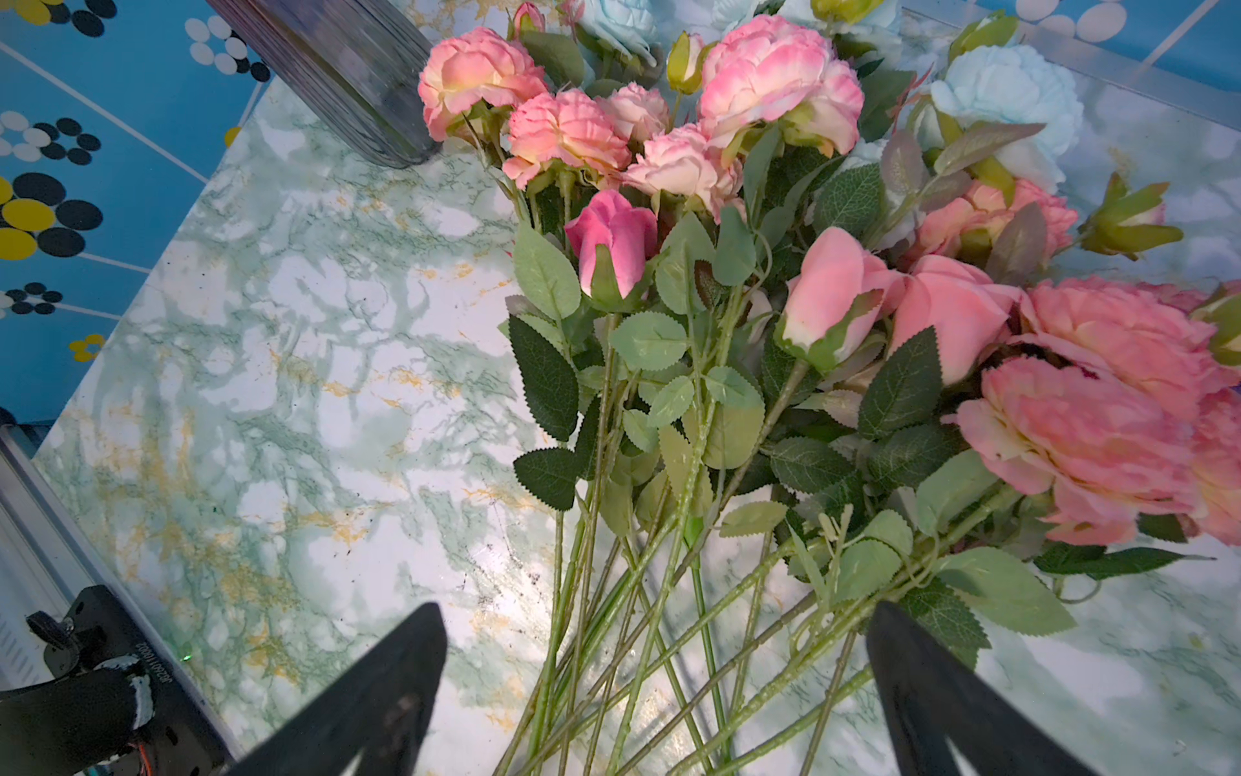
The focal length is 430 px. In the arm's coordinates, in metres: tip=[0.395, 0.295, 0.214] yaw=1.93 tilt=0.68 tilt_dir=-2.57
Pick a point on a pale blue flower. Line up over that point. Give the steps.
Pale blue flower: pixel (1002, 85)
Going straight down, the gripper lands at: (692, 533)
Gap right in the picture ~ 0.142 m
Gap up in the picture ~ 0.189 m
Picture right, in the arm's axes = (cos(yaw), sin(yaw)) = (cos(1.93), sin(1.93)) = (-0.352, 0.936)
Picture up, in the arm's axes = (-sin(yaw), cos(yaw)) = (-0.936, -0.352)
Move = gap right * picture right + gap up * picture up = 0.142 * (-0.352, 0.936) + 0.189 * (-0.936, -0.352) = (-0.227, 0.066) m
Target = tip + move = (0.395, 0.295) + (-0.227, 0.066) = (0.168, 0.361) m
Distance to move = sqrt((-0.227)**2 + 0.066**2) = 0.236 m
Lined up to begin with (within 0.02 m)? 0.236 >= 0.02, so no
